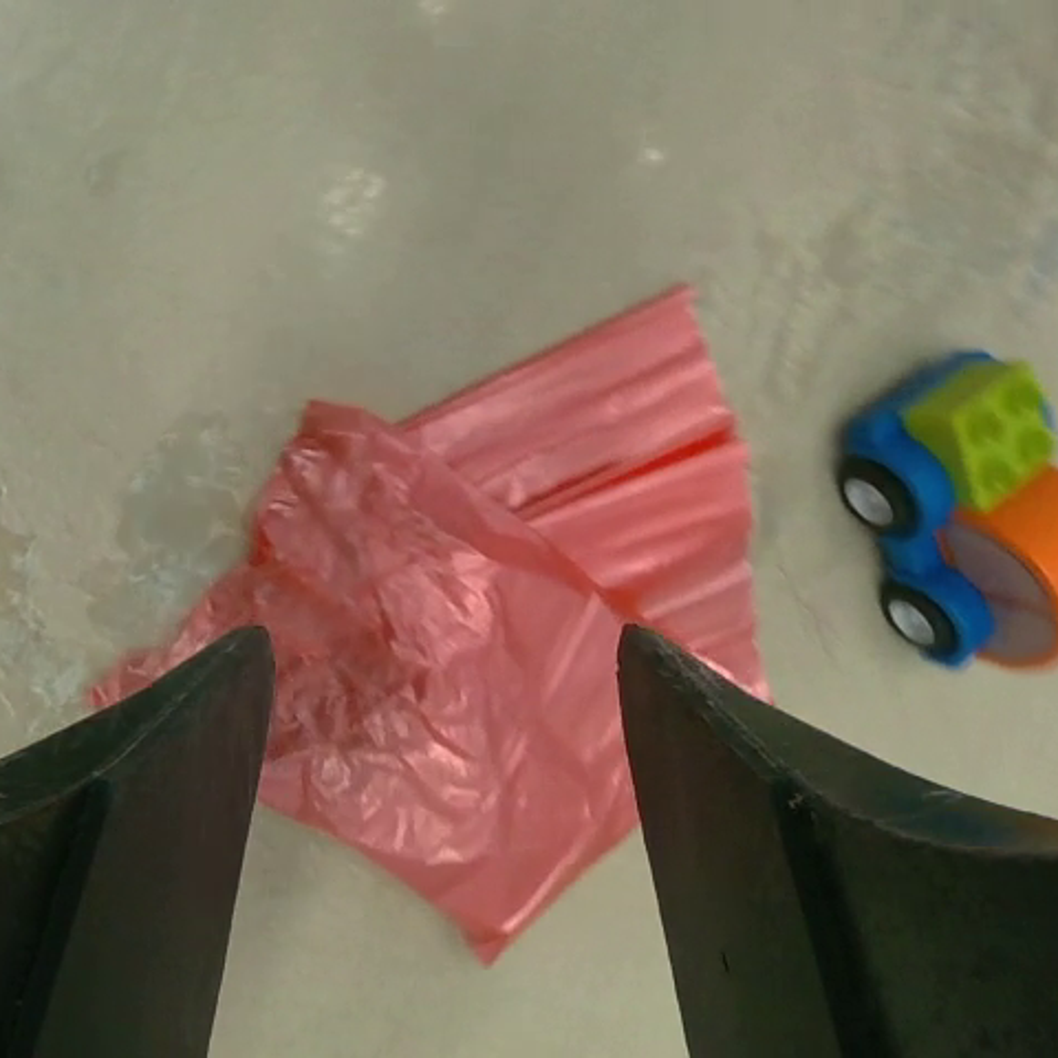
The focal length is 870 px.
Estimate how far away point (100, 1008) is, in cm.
7.8
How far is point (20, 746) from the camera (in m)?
0.205
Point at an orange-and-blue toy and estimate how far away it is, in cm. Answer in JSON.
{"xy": [1003, 556], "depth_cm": 24.9}
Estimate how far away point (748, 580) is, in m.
0.270
